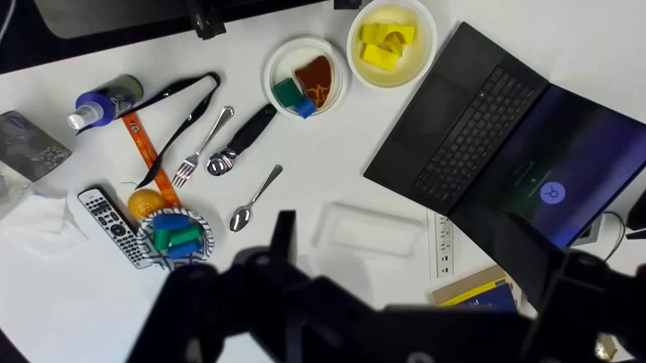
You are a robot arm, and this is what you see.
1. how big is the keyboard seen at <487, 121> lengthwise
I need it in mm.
At full length, the keyboard seen at <487, 121> measures close to 291 mm.
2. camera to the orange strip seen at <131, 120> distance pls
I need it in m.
The orange strip seen at <131, 120> appears at a camera distance of 0.661 m.
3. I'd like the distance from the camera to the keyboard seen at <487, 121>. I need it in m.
The keyboard seen at <487, 121> lies at roughly 0.731 m from the camera.
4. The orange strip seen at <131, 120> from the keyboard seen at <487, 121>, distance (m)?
The keyboard seen at <487, 121> lies at a distance from the orange strip seen at <131, 120> of about 0.670 m.
